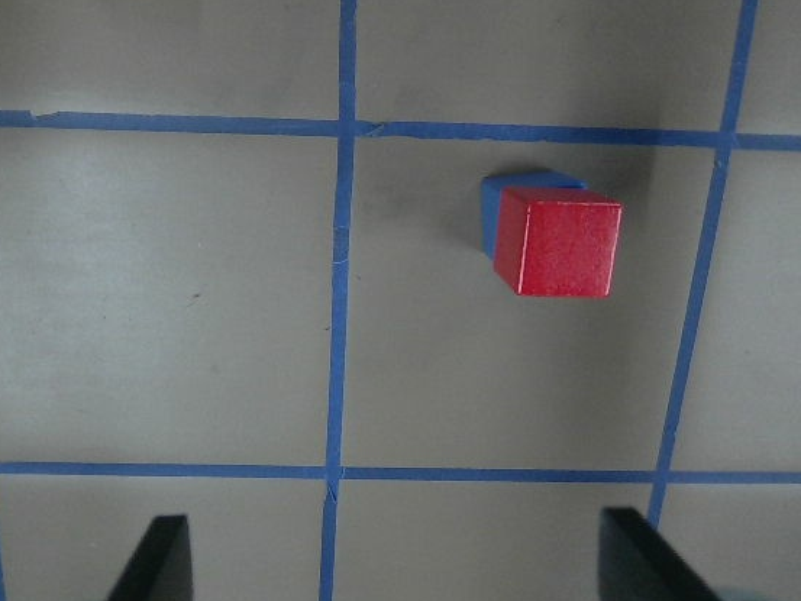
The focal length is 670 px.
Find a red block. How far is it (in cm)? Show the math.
Position in the image: (558, 232)
Endpoints: (496, 239), (614, 245)
Apparent size = √((614 - 496)² + (245 - 239)²) = 118 px
Physical size ≈ 6.3 cm
Distance from the camera = focal length × physical size / apparent size = 670 × 6.3 / 118 = 35.8 cm
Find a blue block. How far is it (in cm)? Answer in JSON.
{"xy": [545, 178], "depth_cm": 39.7}
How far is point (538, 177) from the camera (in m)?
0.40
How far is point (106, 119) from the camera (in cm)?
40.9
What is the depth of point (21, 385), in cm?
45.5
